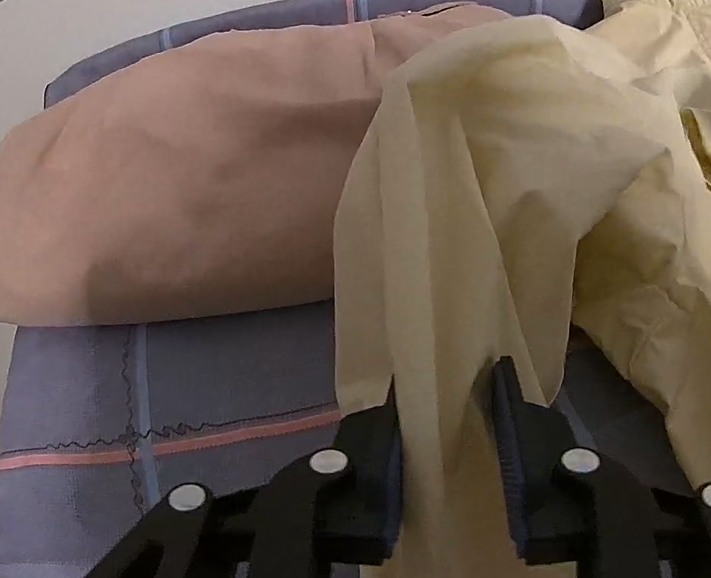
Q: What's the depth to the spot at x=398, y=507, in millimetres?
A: approximately 83 mm
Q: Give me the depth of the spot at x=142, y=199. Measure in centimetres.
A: approximately 22.1 cm
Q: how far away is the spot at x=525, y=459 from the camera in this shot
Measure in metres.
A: approximately 0.079 m
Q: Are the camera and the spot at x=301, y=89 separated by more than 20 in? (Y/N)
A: N
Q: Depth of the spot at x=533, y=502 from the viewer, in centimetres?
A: approximately 7.0 cm
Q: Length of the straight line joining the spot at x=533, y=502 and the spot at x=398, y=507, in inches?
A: approximately 1.0 in
